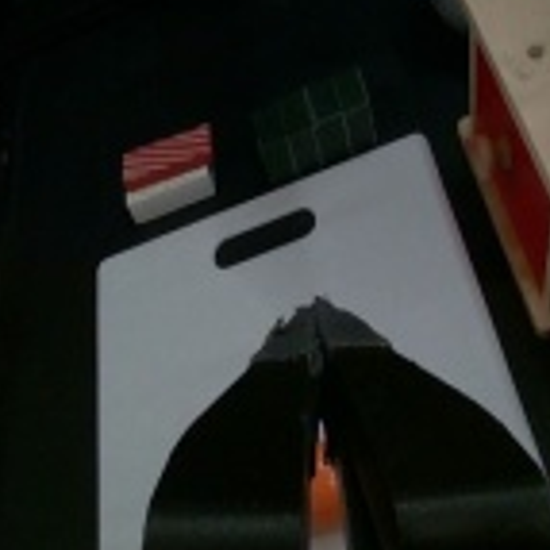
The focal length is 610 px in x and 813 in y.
1. Depth of the point at [13, 313] from the viewer? A rough figure will do. Say it as you would aloud.
fifty-five centimetres
2. Depth of the point at [221, 467] from the viewer? A rough figure will do. Say it as you would aloud.
eight centimetres
3. Depth of the point at [32, 463] from the viewer? A rough figure will do. Say it as you would aloud.
forty-seven centimetres
4. Depth of the point at [221, 282] from the viewer? A rough figure will do. Say it as you would aloud.
fifty centimetres
